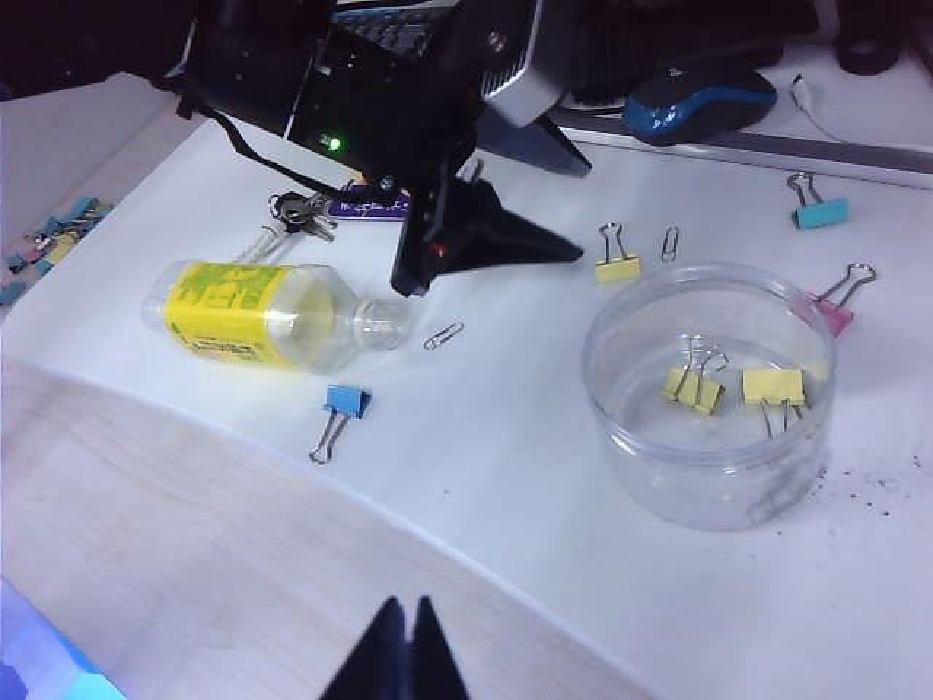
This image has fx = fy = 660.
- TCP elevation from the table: 8.2 in.
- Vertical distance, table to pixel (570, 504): 0.0 in.
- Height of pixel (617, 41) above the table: 1.1 in.
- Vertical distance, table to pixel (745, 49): 0.8 in.
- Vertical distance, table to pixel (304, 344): 1.2 in.
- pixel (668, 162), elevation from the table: 0.0 in.
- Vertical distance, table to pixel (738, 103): 0.9 in.
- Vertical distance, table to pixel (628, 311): 2.1 in.
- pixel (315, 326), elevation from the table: 1.5 in.
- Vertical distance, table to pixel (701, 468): 2.2 in.
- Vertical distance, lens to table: 11.8 in.
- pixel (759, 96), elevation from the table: 0.8 in.
